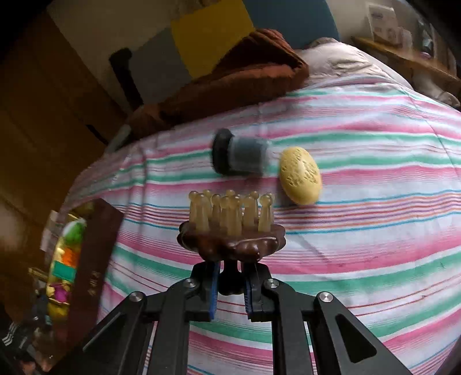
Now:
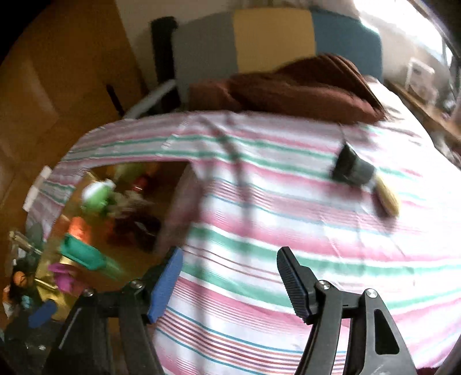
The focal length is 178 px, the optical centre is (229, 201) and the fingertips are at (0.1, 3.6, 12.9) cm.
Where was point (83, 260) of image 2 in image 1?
[70, 279]
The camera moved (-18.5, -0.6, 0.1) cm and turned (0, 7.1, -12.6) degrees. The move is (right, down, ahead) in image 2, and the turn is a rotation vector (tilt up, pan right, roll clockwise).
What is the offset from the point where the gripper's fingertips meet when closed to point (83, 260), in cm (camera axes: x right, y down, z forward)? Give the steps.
In image 1: (70, 279)
Lens distortion: too large to triangulate
Estimated depth ~ 17.5 cm
Right of the camera ~ -20.4 cm
Down from the camera ~ 8.3 cm
Offset = (right, down, depth) - fingertips = (-20.4, 8.3, 17.5) - (0.1, 3.6, 12.9) = (-20.5, 4.7, 4.6) cm
Between the fingers? no
